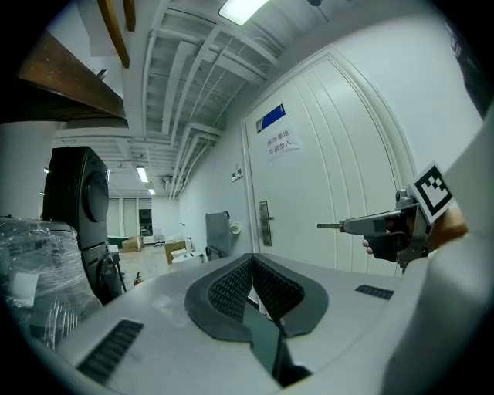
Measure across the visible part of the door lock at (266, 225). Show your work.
True span ≈ 33.6 cm
Edges: (264, 200), (268, 245)
Apparent span = sqrt((268 - 264)^2 + (245 - 200)^2) = 45 px
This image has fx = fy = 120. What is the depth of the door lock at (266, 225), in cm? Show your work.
Depth = focal length * true span / apparent span = 120 * 33.6 / 45 = 89.6 cm
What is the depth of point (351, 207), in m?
0.438
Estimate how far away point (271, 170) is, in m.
0.816
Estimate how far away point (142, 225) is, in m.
3.320
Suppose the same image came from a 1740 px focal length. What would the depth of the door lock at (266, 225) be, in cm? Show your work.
Depth = focal length * true span / apparent span = 1740 * 33.6 / 45 = 1299.2 cm
